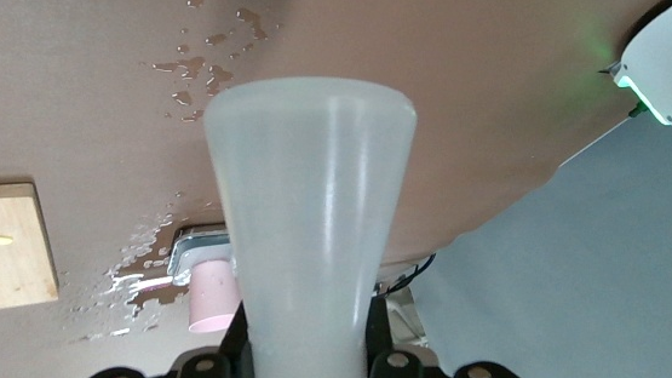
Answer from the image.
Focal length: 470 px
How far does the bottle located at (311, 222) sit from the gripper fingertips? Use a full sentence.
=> The gap from the gripper tips to the bottle located at (311, 222) is around 62 millimetres.
